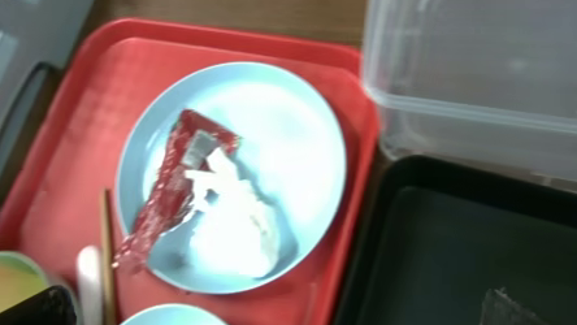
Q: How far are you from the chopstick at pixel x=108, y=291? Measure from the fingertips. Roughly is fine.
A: 28cm
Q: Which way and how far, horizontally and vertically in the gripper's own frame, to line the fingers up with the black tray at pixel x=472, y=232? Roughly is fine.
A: right: 13cm, down: 10cm
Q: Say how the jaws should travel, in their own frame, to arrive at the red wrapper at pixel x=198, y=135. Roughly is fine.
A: left: 6cm, down: 6cm, forward: 24cm
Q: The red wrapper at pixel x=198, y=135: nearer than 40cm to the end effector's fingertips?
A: yep
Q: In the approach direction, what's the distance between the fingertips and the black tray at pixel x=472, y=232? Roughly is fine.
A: 17cm
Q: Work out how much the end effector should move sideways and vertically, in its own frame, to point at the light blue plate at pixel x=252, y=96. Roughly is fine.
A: left: 2cm, down: 3cm
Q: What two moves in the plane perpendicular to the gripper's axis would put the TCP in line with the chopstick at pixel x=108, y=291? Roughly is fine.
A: left: 13cm, down: 16cm
